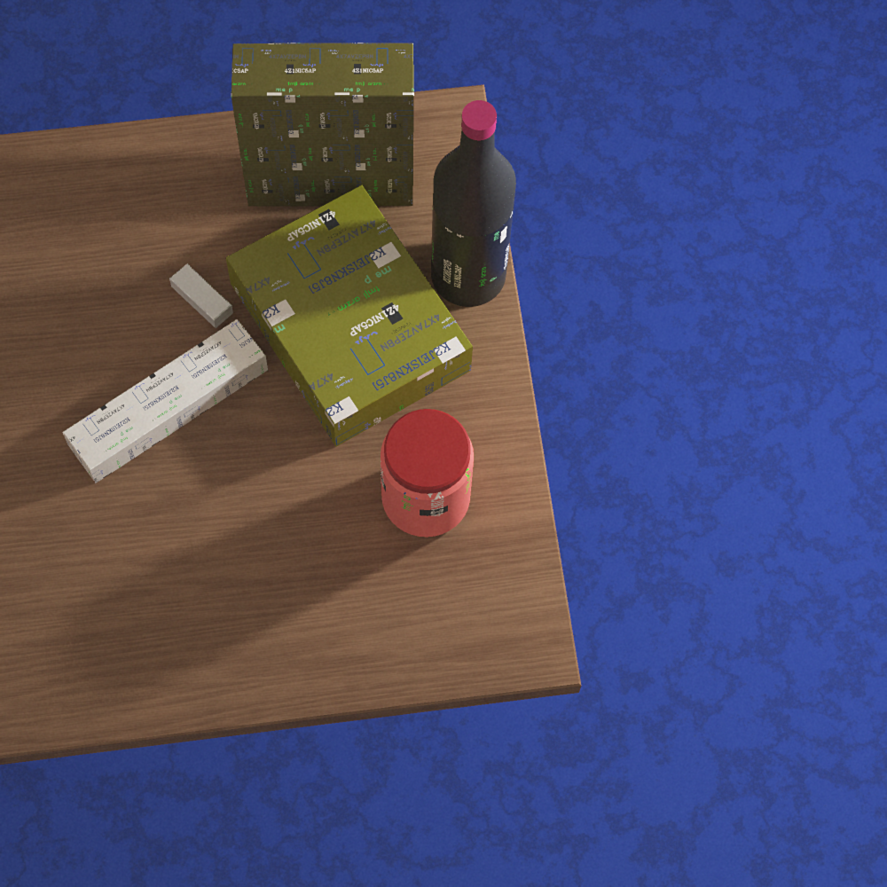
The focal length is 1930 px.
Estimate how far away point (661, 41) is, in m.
3.054
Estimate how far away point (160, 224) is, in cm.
195.8
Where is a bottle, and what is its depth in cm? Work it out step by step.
Location: (472, 213)
Opposite edges: (432, 200), (513, 206)
Size in the image = √((513 - 432)² + (206 - 200)²) = 81 px
Actual size ≈ 7.4 cm
Distance = focal length × actual size / size in the image = 1930 × 7.4 / 81 = 176.3 cm
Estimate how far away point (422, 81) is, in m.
3.018
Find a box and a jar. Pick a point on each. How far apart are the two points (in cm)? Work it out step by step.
Box: at (324, 121), depth ≈ 181.7 cm
Jar: at (426, 473), depth ≈ 172.7 cm
Gap across the image ≈ 34.3 cm
Depth gap = 181.7 - 172.7 = 9.0 cm
Distance = √(gap across the image² + depth gap²) = √(34.3² + 9.0²) = 35.5 cm
